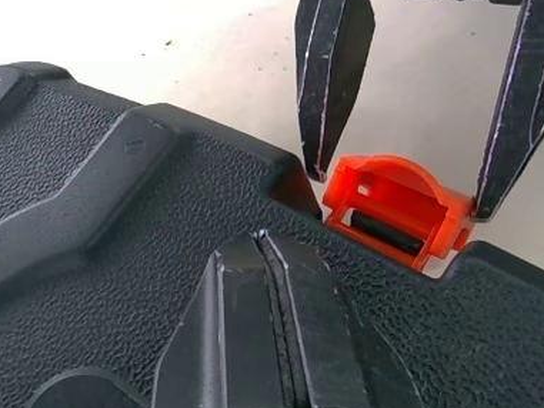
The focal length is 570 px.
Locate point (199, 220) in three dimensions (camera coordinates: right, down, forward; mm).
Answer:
(-15, 3, 112)

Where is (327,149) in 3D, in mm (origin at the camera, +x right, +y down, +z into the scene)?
(13, -13, 142)

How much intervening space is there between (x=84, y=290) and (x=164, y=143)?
3.6 cm

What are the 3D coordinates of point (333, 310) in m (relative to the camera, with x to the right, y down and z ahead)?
(0.008, 0.014, 0.073)

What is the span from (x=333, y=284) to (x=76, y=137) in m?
0.079

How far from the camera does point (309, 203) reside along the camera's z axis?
0.125 m

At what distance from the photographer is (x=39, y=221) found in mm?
115

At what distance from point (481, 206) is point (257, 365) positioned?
82 mm

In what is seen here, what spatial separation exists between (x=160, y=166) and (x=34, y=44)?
0.144 meters

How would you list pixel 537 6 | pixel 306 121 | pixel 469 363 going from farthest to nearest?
pixel 306 121, pixel 537 6, pixel 469 363

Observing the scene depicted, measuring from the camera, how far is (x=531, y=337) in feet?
0.304

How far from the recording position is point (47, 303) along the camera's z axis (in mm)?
106

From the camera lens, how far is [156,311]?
0.334ft

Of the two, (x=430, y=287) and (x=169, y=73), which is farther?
(x=169, y=73)

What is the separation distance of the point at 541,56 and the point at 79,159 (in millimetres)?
100

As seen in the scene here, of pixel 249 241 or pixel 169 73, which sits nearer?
pixel 249 241

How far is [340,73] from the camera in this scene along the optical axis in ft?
0.453

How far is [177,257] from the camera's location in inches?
4.24

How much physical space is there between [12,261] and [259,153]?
0.182 ft

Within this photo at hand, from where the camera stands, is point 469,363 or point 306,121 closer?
point 469,363

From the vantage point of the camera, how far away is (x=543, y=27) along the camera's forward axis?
118 millimetres

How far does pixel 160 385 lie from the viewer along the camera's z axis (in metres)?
0.063

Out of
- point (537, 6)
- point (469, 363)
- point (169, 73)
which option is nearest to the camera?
point (469, 363)
